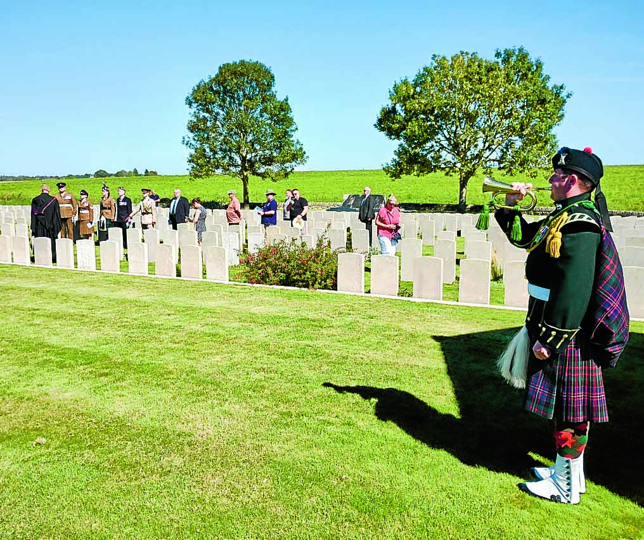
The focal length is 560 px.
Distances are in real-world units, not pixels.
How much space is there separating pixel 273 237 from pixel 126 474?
1034 centimetres

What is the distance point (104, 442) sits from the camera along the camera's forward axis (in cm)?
430

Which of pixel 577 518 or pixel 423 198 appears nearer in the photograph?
pixel 577 518

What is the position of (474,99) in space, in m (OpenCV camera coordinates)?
(8.88, -9.92, 32.66)

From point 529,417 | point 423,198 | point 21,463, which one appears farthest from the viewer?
point 423,198

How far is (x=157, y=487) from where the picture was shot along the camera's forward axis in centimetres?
368

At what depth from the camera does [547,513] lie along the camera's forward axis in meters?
3.41

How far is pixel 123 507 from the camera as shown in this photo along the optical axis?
3465mm

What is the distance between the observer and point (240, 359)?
20.4ft

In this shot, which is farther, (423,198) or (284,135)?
(423,198)

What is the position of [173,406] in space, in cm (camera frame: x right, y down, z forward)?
(-132, 121, 496)

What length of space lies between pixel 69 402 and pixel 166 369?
105cm

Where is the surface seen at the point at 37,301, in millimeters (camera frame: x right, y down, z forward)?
(-4628, 510, 9102)

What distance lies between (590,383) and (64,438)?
380 centimetres

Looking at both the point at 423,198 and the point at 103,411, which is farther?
the point at 423,198

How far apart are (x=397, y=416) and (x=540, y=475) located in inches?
52.0

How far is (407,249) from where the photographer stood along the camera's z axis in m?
11.4

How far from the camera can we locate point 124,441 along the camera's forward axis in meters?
4.32

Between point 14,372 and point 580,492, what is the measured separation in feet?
17.4

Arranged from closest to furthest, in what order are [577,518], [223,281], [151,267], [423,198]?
[577,518] → [223,281] → [151,267] → [423,198]

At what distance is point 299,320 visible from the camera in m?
7.93

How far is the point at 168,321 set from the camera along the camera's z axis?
784cm

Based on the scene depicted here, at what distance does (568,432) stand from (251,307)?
5.92 m
